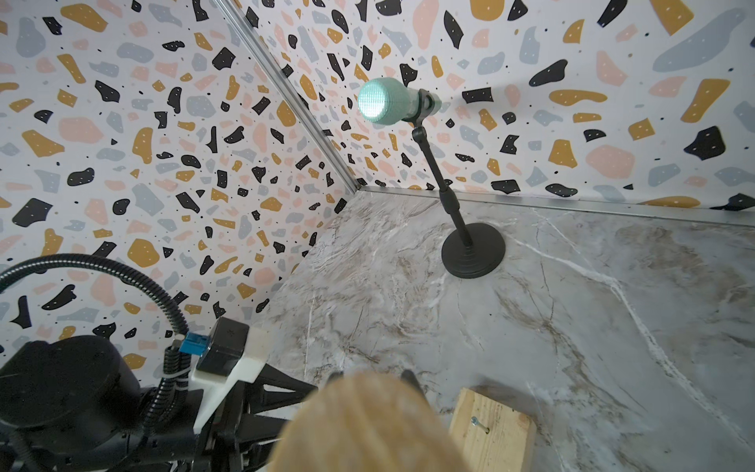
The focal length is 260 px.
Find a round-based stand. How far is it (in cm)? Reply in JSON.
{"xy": [473, 261], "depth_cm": 47.3}
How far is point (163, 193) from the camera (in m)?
0.650
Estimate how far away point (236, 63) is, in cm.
69.2
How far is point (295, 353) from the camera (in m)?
0.590
